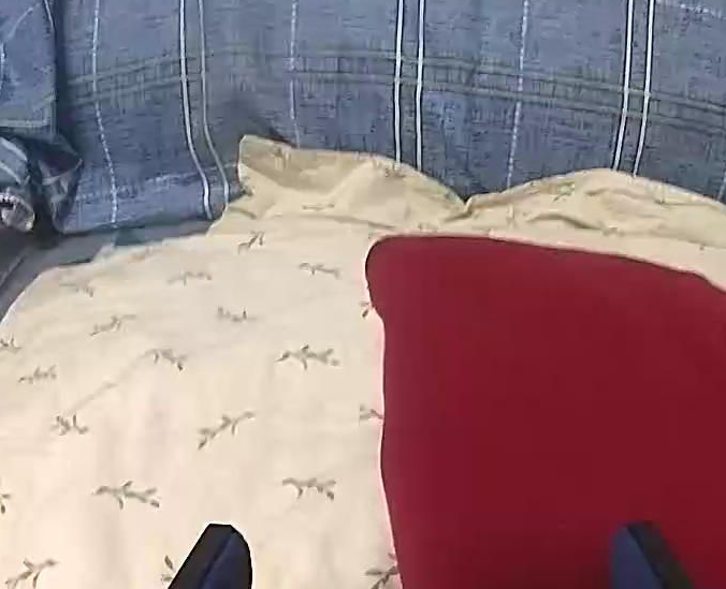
(1) I need to know: is point x=190, y=248 nearer the camera than point x=301, y=505 is?
Solution: no
(2) I need to know: is point x=31, y=578 nearer the camera than point x=125, y=453 is?
Solution: yes
(3) I need to know: is point x=688, y=534 nearer the camera than point x=95, y=1 is?
Solution: yes
(4) So how far is point x=125, y=431 from point x=688, y=534? Tell me briefly.
Solution: The distance separating point x=125, y=431 and point x=688, y=534 is roughly 22.1 cm.
(5) So is point x=125, y=431 further from the camera than 20 cm, would you say?
Solution: yes
